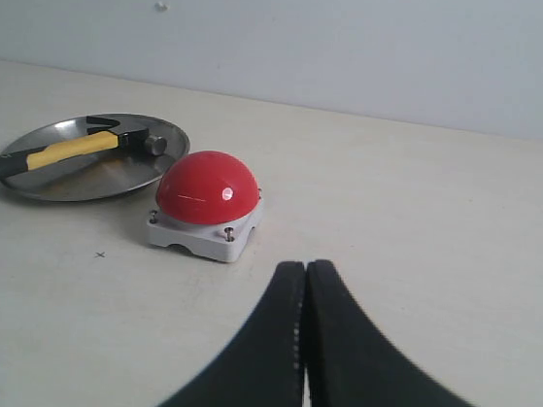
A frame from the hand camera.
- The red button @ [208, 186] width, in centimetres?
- Approximately 8.5 centimetres.
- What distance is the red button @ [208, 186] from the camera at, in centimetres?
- About 39.3 centimetres.
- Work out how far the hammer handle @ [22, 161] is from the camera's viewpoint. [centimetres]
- Somewhere near 48.5 centimetres.
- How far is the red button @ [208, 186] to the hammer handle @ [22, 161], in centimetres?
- Around 22.4 centimetres.
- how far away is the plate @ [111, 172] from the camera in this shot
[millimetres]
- I'd say 544 millimetres.
